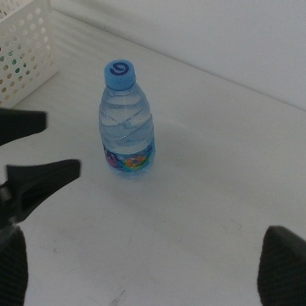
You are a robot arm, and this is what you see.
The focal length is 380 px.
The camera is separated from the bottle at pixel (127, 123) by 41.7cm.
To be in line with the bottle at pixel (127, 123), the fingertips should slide 0.3cm to the left.
